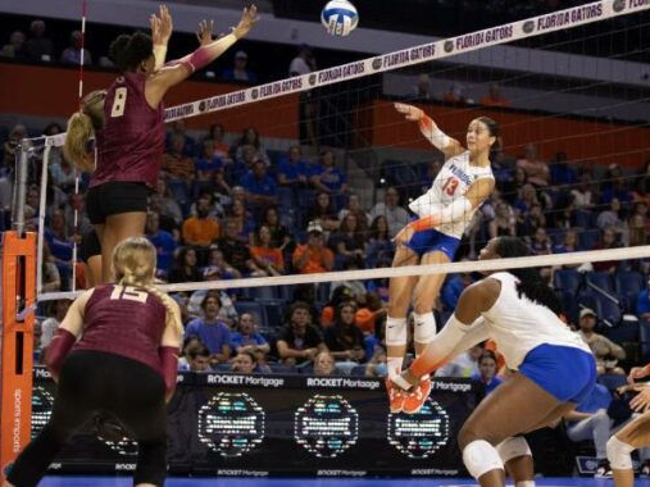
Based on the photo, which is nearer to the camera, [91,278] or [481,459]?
[481,459]

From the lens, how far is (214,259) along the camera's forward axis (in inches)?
654

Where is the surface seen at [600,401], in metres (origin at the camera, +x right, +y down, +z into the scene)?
(3.16, 1.82, 15.47)

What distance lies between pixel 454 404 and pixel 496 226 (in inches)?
143

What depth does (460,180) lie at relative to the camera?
407 inches

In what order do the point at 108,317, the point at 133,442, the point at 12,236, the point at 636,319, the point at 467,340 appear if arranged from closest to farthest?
the point at 108,317
the point at 467,340
the point at 12,236
the point at 133,442
the point at 636,319

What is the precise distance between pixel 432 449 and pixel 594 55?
44.8ft

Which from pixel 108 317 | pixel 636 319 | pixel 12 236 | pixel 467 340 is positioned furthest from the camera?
pixel 636 319

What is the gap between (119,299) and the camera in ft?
23.8

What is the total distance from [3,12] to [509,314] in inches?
655

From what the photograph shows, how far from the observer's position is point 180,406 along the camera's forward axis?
13.8 m

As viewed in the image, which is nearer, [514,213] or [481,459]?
[481,459]

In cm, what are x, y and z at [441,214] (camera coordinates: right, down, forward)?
(89, -22, 1027)

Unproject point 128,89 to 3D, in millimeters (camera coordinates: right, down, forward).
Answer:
(-1301, -1025, 8964)

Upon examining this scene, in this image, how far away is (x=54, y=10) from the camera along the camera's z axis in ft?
75.4

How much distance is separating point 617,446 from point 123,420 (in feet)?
12.8

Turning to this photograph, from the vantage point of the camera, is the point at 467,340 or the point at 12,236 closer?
the point at 467,340

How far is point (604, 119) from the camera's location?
25380 mm

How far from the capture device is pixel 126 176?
29.4ft

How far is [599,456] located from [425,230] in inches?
244

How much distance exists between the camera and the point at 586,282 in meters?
19.5

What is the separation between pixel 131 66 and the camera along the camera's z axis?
8948mm

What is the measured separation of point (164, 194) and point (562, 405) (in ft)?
36.8
